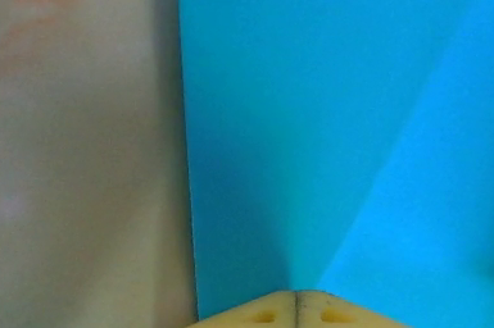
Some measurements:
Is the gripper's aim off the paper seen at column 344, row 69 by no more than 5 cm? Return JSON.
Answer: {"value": true}
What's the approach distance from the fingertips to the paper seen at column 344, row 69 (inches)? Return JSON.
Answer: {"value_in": 0.6}
